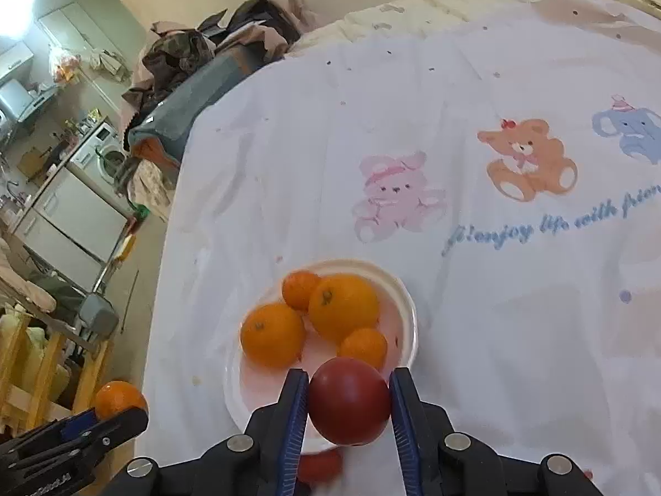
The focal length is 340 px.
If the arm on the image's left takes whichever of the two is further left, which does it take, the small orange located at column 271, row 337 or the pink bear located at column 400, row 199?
the small orange
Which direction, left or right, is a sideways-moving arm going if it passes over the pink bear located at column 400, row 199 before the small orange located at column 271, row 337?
left
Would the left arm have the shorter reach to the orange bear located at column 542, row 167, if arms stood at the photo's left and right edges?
no
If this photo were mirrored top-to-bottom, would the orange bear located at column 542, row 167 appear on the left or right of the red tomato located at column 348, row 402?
right
